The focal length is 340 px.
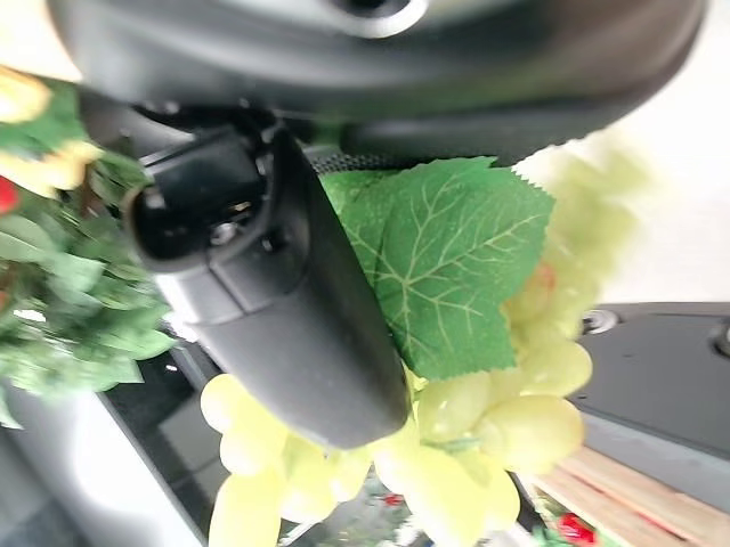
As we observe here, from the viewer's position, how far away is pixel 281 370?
6.2 cm

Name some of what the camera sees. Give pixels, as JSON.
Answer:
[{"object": "grapes", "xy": [501, 392]}]

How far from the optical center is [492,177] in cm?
7.8

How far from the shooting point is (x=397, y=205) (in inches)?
3.13

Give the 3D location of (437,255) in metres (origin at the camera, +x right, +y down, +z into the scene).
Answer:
(0.017, -0.006, 0.080)

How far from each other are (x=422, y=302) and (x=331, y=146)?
40 mm

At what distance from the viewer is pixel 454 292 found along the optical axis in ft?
0.268

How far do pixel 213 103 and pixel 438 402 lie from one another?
0.087m

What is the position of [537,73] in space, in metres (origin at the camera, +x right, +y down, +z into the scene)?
(0.024, -0.029, 0.047)

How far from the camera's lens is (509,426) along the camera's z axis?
0.319 ft

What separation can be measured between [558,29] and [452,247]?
4.5 cm

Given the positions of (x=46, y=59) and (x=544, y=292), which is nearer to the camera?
(x=46, y=59)

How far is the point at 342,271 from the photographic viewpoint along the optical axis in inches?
2.44

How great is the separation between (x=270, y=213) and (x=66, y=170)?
0.311 feet

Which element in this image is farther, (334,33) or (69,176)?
(69,176)

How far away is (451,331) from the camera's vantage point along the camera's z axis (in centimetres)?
8.3

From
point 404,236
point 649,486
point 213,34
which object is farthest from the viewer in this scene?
point 649,486

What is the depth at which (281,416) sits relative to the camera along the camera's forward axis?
0.233 ft
